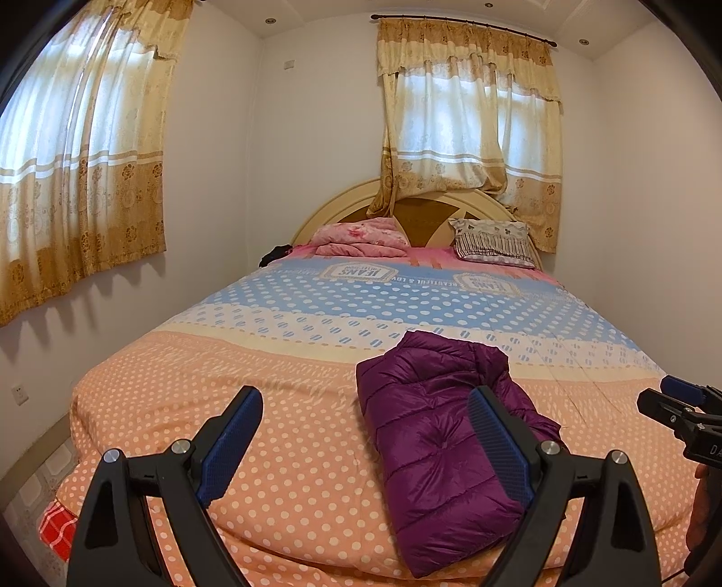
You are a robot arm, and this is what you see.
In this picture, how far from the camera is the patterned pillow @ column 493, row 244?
Roughly 5.4 feet
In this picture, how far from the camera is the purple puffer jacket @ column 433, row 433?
Roughly 0.9 feet
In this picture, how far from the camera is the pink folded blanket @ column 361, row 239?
Roughly 5.2 feet
